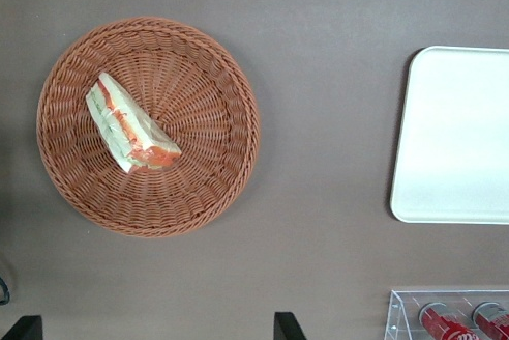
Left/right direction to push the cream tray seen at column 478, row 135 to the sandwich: left.
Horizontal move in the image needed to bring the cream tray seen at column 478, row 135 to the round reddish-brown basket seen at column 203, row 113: left.
